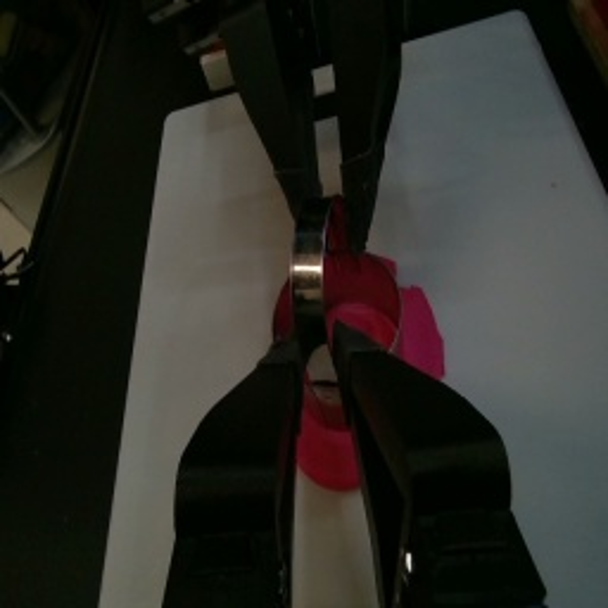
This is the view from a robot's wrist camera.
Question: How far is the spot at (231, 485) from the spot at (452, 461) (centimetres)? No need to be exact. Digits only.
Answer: 4

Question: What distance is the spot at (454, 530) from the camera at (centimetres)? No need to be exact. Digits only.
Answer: 7

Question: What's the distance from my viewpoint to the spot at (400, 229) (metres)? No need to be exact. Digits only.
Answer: 0.22

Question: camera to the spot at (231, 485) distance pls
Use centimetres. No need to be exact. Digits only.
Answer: 7

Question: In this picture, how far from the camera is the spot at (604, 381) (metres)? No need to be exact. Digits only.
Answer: 0.17

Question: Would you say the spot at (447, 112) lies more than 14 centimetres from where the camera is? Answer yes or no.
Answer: Yes.

